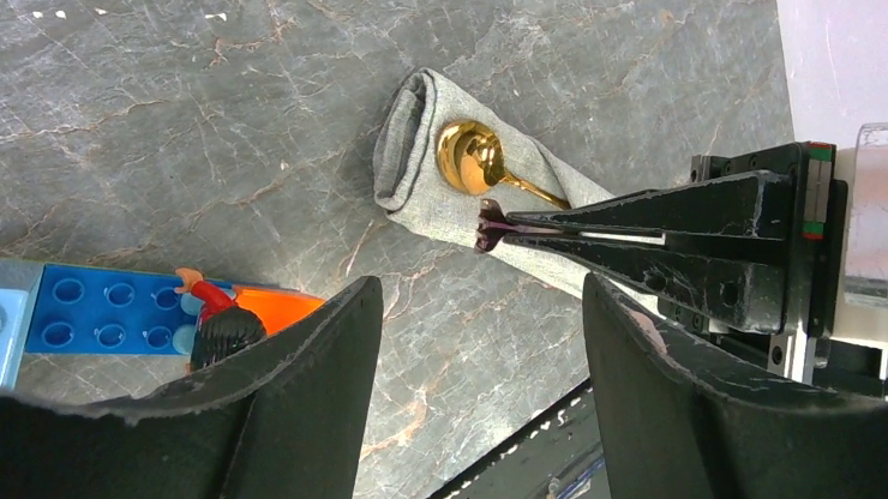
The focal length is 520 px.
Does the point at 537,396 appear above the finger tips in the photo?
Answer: No.
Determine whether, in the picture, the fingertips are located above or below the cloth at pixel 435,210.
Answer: The fingertips appear below the cloth at pixel 435,210 in the picture.
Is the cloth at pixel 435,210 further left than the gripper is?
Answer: Yes
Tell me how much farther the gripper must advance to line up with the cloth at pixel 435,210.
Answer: 109mm or so.
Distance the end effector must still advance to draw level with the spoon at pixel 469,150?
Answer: About 132mm along the axis.
